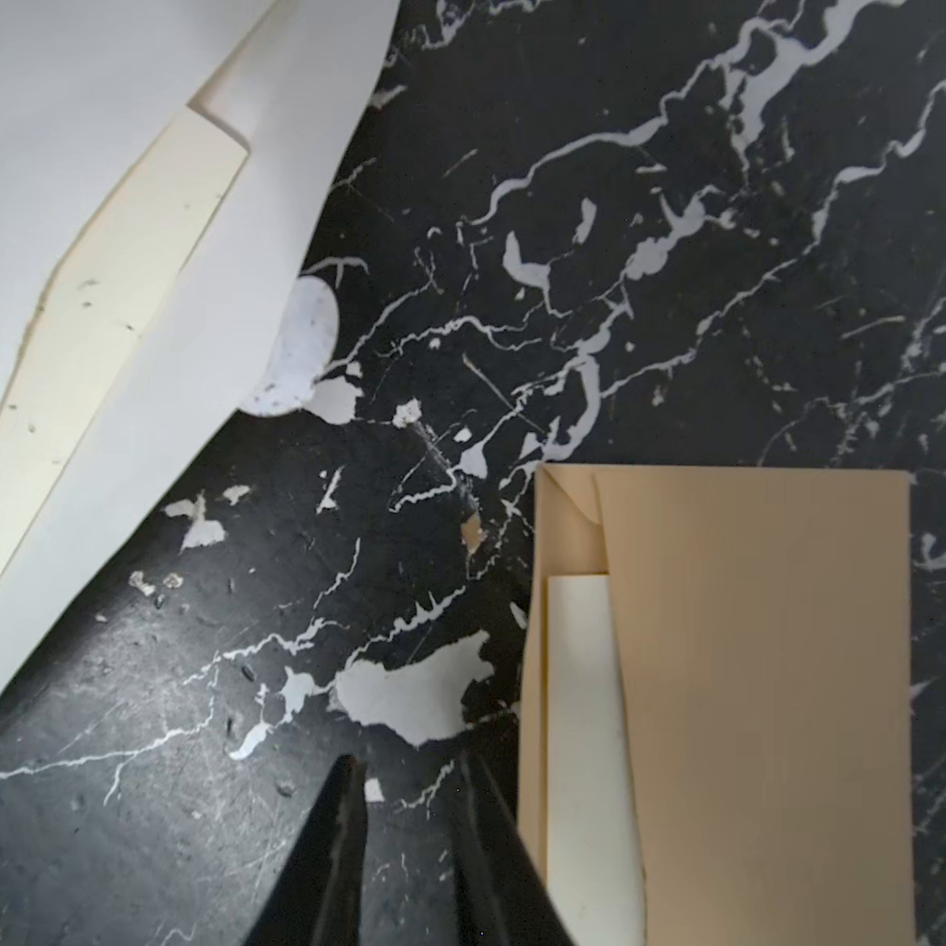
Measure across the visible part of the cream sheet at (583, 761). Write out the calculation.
Actual span ~ 2.1 cm
Edge pixels: (547, 765), (628, 758)
Span in the image = sqrt((628 - 547)**2 + (765 - 758)**2) = 81 px
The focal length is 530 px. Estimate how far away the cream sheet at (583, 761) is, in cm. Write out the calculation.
Depth = focal length * actual span / span in the image = 530 * 2.1 / 81 = 13.7 cm
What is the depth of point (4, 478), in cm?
11.9
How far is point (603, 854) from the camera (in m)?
0.133
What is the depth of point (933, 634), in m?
0.152
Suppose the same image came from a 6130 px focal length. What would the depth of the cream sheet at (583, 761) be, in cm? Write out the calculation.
Depth = focal length * actual span / span in the image = 6130 * 2.1 / 81 = 158.9 cm
